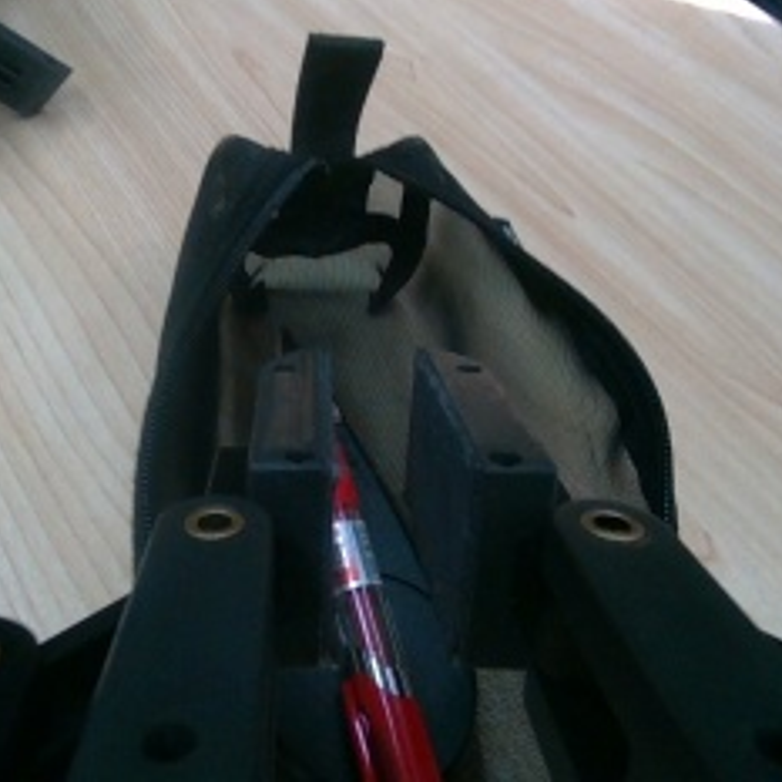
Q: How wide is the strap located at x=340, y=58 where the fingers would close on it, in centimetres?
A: 1.6 centimetres.
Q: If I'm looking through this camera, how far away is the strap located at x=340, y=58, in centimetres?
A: 17.3 centimetres.
